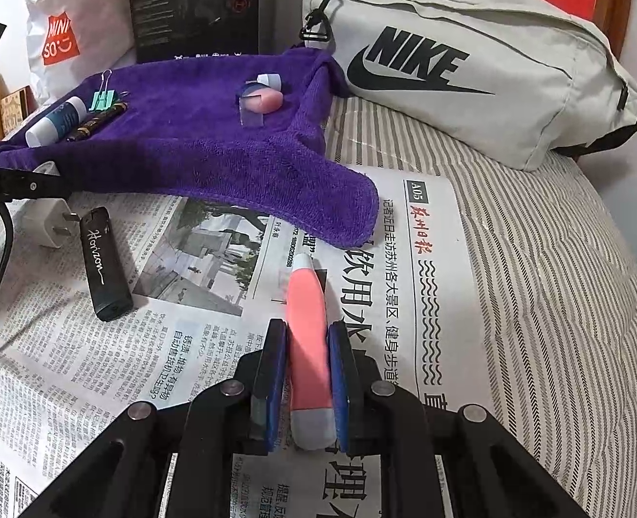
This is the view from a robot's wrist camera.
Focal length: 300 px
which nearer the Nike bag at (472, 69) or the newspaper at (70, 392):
the newspaper
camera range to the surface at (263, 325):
5.1in
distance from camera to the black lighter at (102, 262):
5.0in
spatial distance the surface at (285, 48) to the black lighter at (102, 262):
17.9in
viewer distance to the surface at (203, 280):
5.5in
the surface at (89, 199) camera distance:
6.8in
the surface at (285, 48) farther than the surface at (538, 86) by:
9.4in
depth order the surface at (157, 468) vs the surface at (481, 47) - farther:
the surface at (481, 47)
